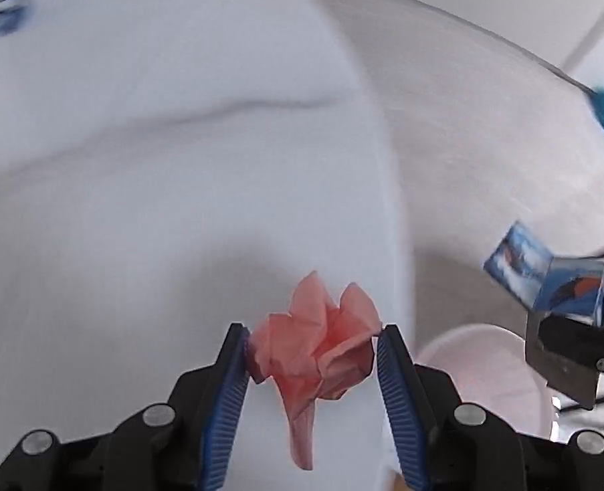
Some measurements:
[request] Estimate depth: the point at x=471, y=77. [centimeters]
[reply] The depth is 149.6 cm.
[request] Estimate depth: the point at x=423, y=277. [centimeters]
[reply] The depth is 108.2 cm.
[request] Estimate depth: the point at x=406, y=211. [centimeters]
[reply] The depth is 115.9 cm.
[request] Estimate depth: the point at x=432, y=63. [centimeters]
[reply] The depth is 147.8 cm.
[request] Estimate depth: the point at x=240, y=207. [centimeters]
[reply] The depth is 25.0 cm.
[request] Estimate depth: the point at x=114, y=234. [centimeters]
[reply] The depth is 22.8 cm.
[request] The point at x=240, y=207 from the point at x=114, y=234, distance (centimeters)?
[reply] That's roughly 7.9 cm.
[request] the depth at the point at x=356, y=326 (centimeters)?
[reply] Looks like 10.3 cm.
